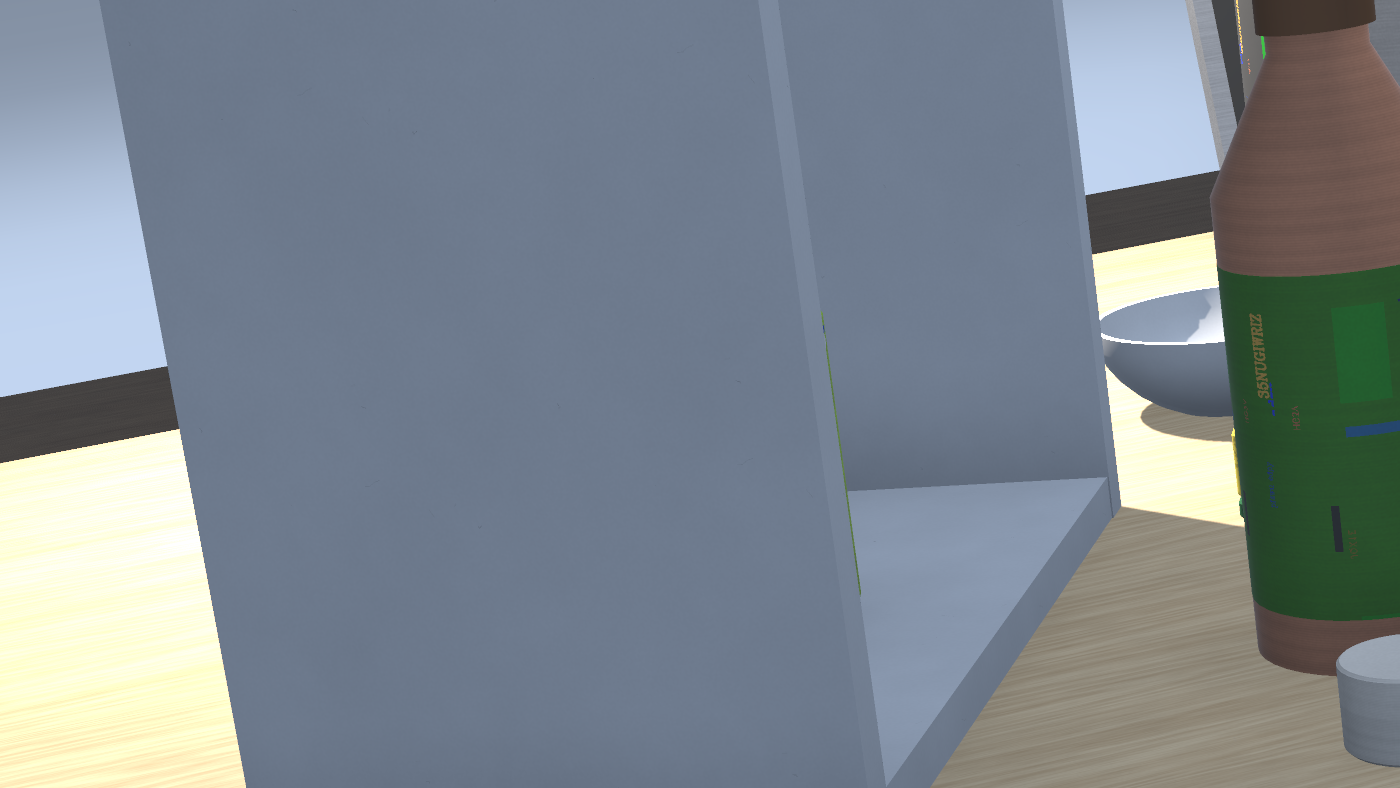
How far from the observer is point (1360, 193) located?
2.311ft

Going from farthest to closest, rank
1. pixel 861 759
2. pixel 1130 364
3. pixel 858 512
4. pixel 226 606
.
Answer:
pixel 1130 364, pixel 858 512, pixel 226 606, pixel 861 759

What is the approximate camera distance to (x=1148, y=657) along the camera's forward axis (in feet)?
2.528

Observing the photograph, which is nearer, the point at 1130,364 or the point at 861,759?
the point at 861,759

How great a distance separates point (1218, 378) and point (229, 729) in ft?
1.205

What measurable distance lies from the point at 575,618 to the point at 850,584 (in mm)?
65

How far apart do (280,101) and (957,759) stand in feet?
0.762

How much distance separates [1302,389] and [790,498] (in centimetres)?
15.6

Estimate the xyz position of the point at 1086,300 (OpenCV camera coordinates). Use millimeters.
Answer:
(121, -29, 895)

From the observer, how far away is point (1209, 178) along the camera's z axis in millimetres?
5554

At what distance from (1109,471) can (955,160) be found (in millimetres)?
110

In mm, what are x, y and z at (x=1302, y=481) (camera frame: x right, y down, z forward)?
(152, 22, 726)

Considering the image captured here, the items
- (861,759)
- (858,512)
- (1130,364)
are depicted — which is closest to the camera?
(861,759)

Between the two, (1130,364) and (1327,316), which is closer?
(1327,316)

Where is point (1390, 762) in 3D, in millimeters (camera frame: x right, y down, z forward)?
(160, 86, 667)

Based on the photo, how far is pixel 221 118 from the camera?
2.169ft

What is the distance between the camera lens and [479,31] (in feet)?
2.083

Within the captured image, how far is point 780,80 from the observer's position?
623mm

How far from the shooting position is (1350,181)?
705 millimetres

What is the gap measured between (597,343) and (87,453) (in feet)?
2.130

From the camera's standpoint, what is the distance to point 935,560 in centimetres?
84.3

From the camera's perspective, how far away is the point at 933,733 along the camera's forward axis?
0.704 meters

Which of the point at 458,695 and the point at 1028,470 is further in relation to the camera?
the point at 1028,470
